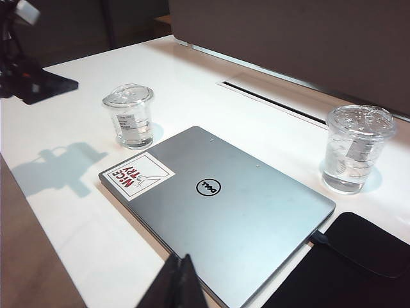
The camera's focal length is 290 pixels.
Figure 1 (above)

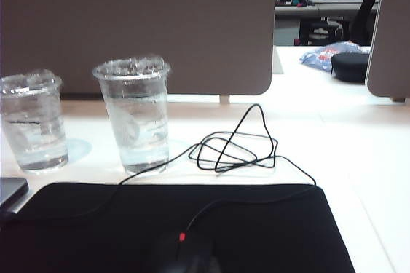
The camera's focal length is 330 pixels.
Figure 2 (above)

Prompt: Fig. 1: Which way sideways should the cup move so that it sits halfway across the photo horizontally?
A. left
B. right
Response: A

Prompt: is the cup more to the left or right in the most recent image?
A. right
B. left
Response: B

